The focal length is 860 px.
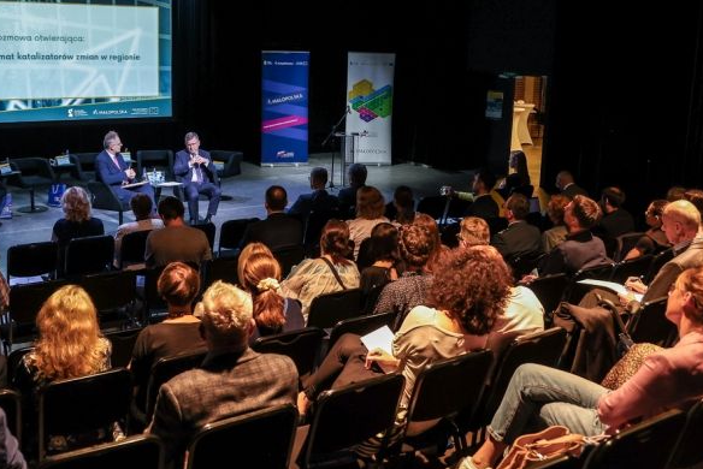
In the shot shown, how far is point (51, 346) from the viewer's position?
3545 mm

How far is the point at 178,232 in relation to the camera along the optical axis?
20.7ft

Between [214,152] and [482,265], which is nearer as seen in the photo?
[482,265]

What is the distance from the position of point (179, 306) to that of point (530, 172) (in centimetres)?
1237

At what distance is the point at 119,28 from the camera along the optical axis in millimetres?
13531

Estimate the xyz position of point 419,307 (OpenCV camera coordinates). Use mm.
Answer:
(298, 320, 3822)

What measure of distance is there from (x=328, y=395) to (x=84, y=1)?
37.6 feet

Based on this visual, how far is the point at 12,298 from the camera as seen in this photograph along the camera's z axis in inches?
209

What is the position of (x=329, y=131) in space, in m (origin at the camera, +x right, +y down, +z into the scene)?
(-0.45, -2.05, 17.19)

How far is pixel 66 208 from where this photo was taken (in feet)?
22.8

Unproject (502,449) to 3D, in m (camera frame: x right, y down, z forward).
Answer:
(0.63, 0.89, 3.64)

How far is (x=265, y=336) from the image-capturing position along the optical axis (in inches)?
173

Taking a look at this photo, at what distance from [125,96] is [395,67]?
209 inches

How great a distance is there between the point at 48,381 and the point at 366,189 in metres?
3.65

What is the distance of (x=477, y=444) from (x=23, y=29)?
10.7 meters

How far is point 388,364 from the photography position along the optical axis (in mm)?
3736

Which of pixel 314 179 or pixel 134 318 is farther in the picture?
pixel 314 179

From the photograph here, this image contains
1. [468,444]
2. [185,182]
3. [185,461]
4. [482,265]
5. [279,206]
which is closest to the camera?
[185,461]

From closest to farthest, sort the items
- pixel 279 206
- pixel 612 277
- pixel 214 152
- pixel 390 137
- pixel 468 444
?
pixel 468 444, pixel 612 277, pixel 279 206, pixel 214 152, pixel 390 137

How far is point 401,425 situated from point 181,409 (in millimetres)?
1068

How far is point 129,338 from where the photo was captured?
4.35 metres

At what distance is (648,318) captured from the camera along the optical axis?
4716 mm
